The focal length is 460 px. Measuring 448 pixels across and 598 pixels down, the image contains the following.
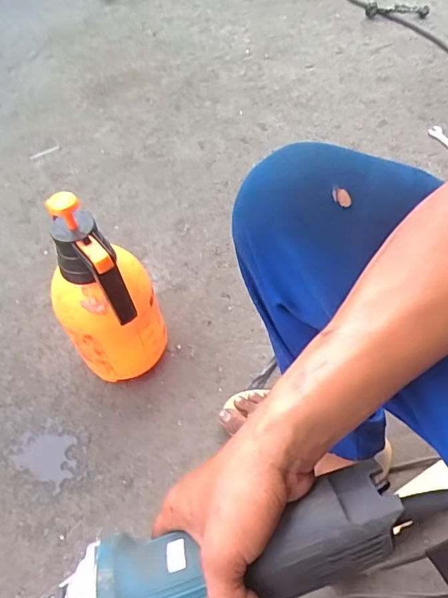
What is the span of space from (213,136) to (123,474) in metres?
0.746

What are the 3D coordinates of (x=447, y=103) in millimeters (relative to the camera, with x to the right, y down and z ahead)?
(534, -466, 1110)

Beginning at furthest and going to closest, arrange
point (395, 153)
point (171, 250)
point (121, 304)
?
point (395, 153) → point (171, 250) → point (121, 304)

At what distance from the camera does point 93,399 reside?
28.14 inches

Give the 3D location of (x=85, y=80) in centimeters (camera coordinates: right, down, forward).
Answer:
(-33.3, -52.6, 111.9)

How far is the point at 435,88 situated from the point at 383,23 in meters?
0.318

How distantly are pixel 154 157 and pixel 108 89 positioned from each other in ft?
0.824

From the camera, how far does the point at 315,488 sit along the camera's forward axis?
0.292m

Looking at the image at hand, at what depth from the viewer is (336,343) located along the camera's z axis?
28.0 cm

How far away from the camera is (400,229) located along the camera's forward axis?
297 millimetres

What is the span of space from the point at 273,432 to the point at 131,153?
868mm

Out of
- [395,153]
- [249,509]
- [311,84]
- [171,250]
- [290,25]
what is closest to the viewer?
[249,509]

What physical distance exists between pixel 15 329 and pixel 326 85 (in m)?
0.911

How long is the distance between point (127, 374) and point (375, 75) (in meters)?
1.012

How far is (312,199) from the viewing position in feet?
1.065

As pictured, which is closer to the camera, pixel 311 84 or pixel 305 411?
pixel 305 411

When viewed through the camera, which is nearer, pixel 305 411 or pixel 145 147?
pixel 305 411

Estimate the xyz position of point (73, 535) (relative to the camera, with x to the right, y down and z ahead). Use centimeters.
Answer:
(-19.7, 30.8, 60.6)

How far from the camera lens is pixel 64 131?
41.10 inches

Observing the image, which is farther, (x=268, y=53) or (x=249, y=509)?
(x=268, y=53)

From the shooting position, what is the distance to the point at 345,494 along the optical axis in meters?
0.287

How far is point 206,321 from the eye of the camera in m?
0.801

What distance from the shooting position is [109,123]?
1.074 metres
